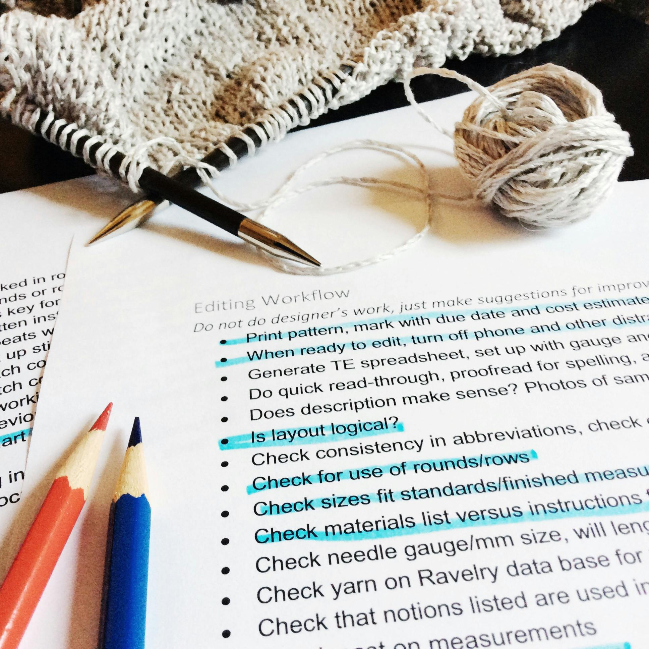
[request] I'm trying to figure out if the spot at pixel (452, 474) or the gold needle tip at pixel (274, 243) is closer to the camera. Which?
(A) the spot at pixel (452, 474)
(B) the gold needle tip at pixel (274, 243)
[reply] (A) the spot at pixel (452, 474)
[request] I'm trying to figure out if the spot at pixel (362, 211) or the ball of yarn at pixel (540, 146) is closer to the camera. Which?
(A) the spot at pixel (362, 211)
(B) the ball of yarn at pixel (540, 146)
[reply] (B) the ball of yarn at pixel (540, 146)
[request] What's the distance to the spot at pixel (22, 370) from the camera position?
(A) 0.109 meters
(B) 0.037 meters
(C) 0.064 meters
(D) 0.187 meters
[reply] (D) 0.187 meters
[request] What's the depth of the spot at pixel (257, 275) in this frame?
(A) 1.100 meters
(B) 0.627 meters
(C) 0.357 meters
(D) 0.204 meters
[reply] (D) 0.204 meters
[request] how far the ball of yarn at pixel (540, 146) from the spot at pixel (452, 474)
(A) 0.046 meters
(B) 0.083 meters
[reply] (B) 0.083 meters
